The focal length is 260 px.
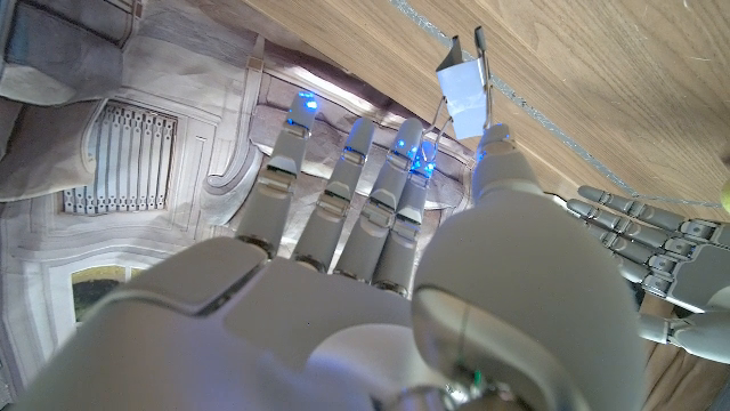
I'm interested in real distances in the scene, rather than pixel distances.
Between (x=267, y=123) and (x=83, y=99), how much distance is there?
0.271 m

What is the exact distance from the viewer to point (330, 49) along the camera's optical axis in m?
0.489

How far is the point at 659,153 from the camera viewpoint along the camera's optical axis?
356 millimetres

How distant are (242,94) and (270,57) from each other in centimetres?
8.4

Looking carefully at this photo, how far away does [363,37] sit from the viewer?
404 mm

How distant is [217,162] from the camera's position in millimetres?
498

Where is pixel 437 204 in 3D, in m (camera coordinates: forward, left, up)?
(0.701, -0.187, 0.024)

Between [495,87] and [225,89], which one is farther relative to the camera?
[225,89]

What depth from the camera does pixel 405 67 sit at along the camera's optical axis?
43.4 centimetres

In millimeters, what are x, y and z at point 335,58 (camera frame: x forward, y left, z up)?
(514, 67, 290)

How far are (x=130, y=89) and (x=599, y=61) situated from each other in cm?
63.2

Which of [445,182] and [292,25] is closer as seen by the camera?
[292,25]

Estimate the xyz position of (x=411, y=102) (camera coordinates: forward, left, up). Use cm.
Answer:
(55.4, -9.1, 22.5)

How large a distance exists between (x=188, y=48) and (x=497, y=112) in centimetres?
53.0

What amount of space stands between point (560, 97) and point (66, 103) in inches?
29.17

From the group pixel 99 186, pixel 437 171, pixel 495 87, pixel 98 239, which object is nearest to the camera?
pixel 495 87

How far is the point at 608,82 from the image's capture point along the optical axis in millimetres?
282

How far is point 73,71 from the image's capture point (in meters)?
0.414

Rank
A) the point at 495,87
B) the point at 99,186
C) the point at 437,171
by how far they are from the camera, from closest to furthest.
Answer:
the point at 495,87 < the point at 99,186 < the point at 437,171

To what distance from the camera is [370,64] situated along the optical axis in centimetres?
47.7

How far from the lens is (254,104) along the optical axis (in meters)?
0.481

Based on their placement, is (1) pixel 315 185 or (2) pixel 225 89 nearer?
(2) pixel 225 89

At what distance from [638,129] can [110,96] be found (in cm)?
76.4
